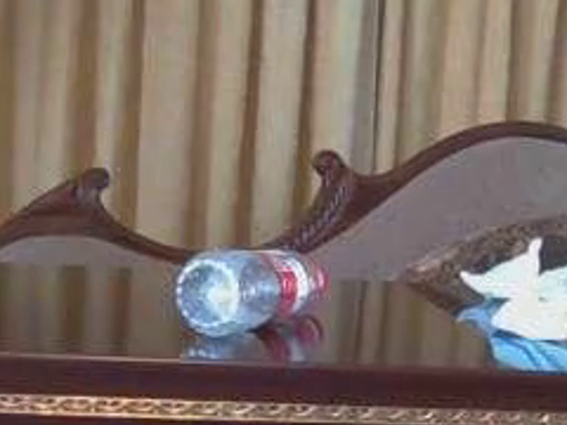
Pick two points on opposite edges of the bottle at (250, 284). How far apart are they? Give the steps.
Actual span ~ 5.9 cm
Endpoints: (250, 251), (250, 329)
Apparent span = 329 - 251 = 78 px
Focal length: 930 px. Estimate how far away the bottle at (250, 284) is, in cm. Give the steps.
Distance from the camera = focal length * actual span / apparent span = 930 * 5.9 / 78 = 70.3 cm
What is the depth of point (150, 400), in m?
0.632
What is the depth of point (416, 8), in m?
2.863
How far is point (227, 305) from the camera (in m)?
0.678
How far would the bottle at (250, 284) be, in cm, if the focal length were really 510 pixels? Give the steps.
Distance from the camera = focal length * actual span / apparent span = 510 * 5.9 / 78 = 38.6 cm
